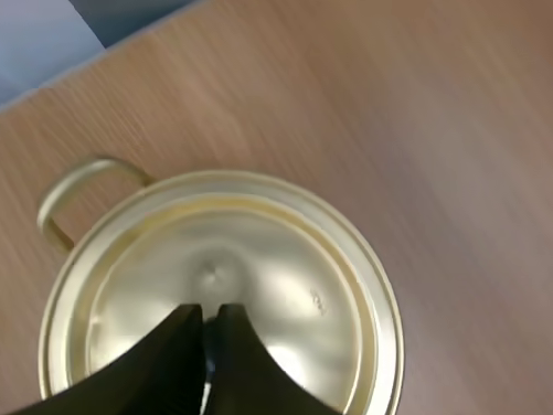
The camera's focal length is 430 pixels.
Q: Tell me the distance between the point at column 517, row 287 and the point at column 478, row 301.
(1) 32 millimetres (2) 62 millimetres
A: 1
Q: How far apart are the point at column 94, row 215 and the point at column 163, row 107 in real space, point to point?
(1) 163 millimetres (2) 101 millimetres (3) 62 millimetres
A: 2
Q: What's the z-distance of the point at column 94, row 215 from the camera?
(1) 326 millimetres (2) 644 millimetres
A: 1
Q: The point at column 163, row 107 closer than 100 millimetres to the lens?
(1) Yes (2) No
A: 2
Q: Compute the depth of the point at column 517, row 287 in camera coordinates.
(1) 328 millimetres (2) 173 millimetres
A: 1
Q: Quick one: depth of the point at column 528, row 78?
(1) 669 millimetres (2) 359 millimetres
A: 2
